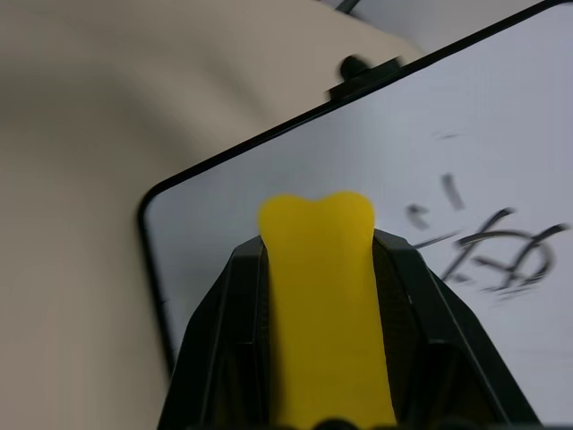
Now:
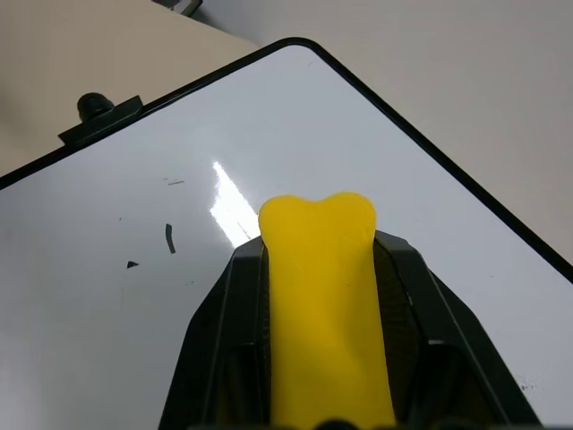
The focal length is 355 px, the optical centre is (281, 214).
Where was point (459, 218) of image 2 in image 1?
out of view
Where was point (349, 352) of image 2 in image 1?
moved
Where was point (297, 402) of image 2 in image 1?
moved
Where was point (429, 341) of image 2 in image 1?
on the gripper
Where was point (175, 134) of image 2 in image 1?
[457, 80]
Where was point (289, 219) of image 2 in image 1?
moved
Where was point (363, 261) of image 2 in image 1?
moved
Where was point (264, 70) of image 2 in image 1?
[555, 17]
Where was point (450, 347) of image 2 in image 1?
on the gripper
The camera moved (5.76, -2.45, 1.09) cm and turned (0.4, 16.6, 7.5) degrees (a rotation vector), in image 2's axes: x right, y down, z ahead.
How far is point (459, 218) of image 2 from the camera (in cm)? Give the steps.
Match in image 1: out of view, so can't triangulate
Depth by eye ≈ 11.6 cm
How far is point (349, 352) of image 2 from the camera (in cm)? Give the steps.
Match in image 1: it moved, so can't triangulate
Depth by eye ≈ 8.1 cm
